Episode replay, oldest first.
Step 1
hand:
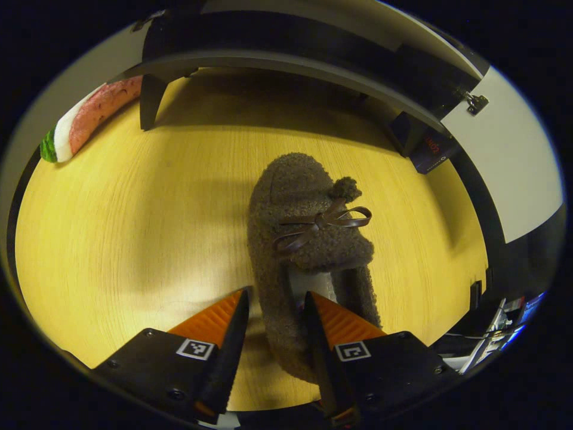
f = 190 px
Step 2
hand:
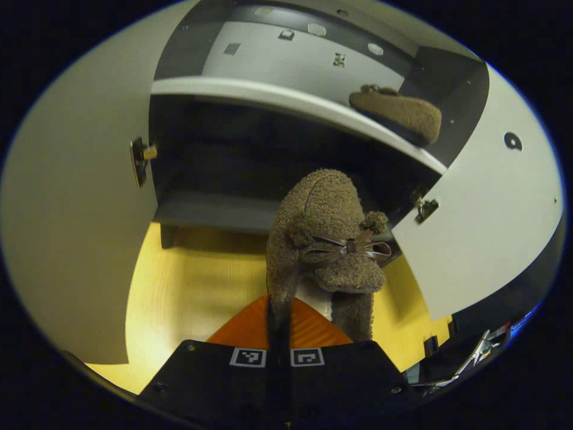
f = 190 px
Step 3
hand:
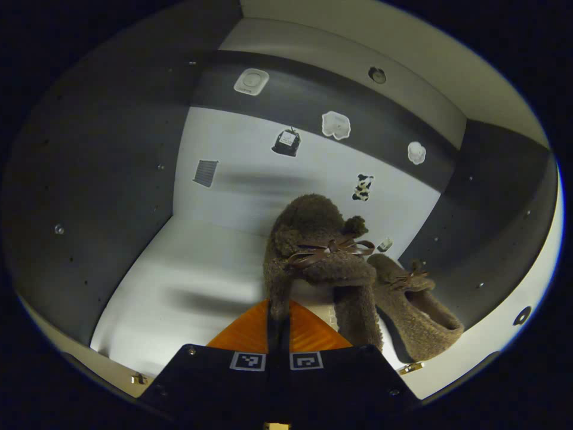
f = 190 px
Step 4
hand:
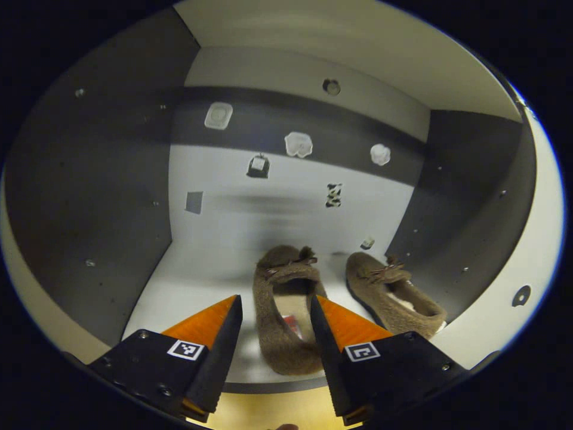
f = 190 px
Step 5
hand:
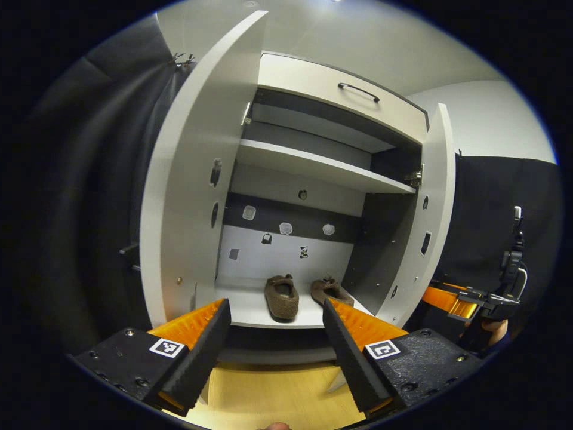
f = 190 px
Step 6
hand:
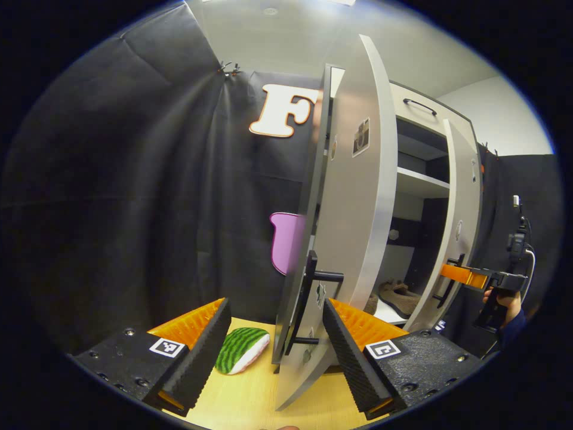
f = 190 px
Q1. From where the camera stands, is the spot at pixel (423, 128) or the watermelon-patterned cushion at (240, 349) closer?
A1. It's the spot at pixel (423, 128).

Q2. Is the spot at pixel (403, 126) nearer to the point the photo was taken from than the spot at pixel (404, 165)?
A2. Yep

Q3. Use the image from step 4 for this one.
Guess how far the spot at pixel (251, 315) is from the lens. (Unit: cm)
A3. 21.4 centimeters, roughly.

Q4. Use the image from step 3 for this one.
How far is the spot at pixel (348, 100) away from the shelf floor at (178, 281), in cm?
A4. Best guess: 35.0 centimeters.

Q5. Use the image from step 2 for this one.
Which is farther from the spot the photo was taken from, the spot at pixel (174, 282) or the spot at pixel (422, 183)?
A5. The spot at pixel (422, 183) sits farther back.

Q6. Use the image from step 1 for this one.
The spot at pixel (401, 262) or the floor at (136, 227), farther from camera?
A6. The spot at pixel (401, 262) is further away.

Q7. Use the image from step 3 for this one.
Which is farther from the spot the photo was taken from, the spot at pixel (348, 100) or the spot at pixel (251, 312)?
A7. The spot at pixel (348, 100) is farther.

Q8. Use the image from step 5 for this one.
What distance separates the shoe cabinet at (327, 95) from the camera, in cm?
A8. Maybe 35.4 centimeters.

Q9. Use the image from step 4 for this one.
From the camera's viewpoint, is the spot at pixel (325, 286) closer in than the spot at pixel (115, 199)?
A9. Nope

